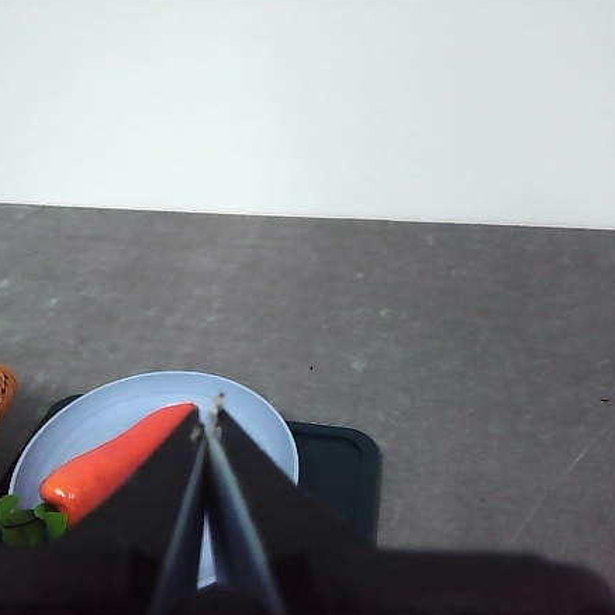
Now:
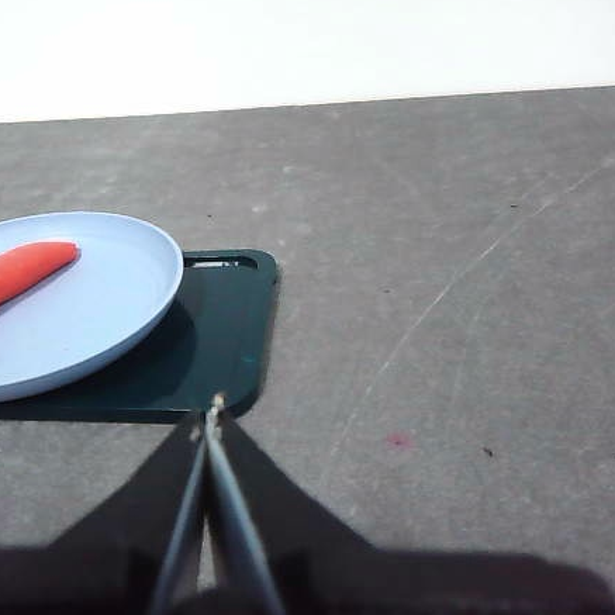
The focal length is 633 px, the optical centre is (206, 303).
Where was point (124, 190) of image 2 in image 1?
[230, 321]
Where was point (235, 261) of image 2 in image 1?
[340, 440]
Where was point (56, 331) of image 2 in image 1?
hidden
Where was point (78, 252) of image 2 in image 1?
[198, 414]
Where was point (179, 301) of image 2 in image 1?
hidden
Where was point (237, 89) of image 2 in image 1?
[334, 200]
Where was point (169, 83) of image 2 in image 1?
[270, 189]
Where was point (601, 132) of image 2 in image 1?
out of view
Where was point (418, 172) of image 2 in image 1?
[512, 337]
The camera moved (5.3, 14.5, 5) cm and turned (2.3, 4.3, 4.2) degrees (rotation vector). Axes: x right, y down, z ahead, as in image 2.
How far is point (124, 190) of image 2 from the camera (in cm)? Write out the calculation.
Same point in image 1: (230, 321)
Lens distortion: small
Corrected for the turn = (230, 321) rotated by (-2.3, -4.3, -4.2) degrees = (185, 346)
Disparity in y = 346 - 190 = 156 px
Pixels from centre = 346 - 303 = 43 px
Depth = (focal length × move down - pixels from centre × move ahead) / disparity = (633 × 14.5 - 43 × 5) / 156 = (9178.5 - 215) / 156 = 8963.5 / 156 = 57.5 cm
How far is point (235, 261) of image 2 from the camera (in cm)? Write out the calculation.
Same point in image 1: (340, 440)
Lens distortion: small
Corrected for the turn = (340, 440) rotated by (-2.3, -4.3, -4.2) degrees = (303, 456)
Disparity in y = 456 - 261 = 195 px
Pixels from centre = 456 - 303 = 153 px
Depth = (focal length × move down - pixels from centre × move ahead) / disparity = (633 × 14.5 - 153 × 5) / 195 = (9178.5 - 765) / 195 = 8413.5 / 195 = 43.1 cm
